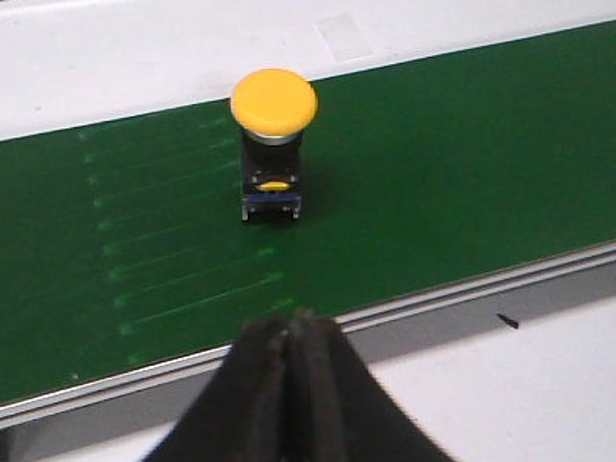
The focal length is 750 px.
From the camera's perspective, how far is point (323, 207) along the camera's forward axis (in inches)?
15.21

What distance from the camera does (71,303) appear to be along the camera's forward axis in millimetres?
346

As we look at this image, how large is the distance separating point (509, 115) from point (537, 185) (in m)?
0.050

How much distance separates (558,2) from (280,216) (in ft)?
1.173

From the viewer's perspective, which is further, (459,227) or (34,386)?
(459,227)

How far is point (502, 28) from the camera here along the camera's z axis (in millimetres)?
579

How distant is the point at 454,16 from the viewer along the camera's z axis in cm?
58.4

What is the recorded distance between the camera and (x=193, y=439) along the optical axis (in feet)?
0.265

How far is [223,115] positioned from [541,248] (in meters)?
0.183

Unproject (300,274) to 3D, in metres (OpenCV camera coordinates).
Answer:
(-0.004, 0.021, 0.364)

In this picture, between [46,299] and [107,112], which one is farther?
[107,112]

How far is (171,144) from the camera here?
0.402 meters

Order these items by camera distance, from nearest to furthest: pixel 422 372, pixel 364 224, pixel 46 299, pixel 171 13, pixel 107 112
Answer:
pixel 46 299 < pixel 364 224 < pixel 422 372 < pixel 107 112 < pixel 171 13

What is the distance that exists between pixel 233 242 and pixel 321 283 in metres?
0.049

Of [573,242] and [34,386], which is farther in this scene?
[573,242]

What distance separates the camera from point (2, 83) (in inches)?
20.04

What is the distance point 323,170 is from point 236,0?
0.237 meters

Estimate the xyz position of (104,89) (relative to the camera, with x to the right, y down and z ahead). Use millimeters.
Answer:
(-141, -98, 513)

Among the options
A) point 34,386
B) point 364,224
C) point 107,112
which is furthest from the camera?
point 107,112

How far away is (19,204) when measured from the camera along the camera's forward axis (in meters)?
0.374

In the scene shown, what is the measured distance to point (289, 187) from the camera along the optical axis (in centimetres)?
35.1

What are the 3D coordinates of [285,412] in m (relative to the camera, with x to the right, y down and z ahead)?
(-0.003, 0.024, 0.102)

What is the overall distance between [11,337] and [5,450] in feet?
0.240
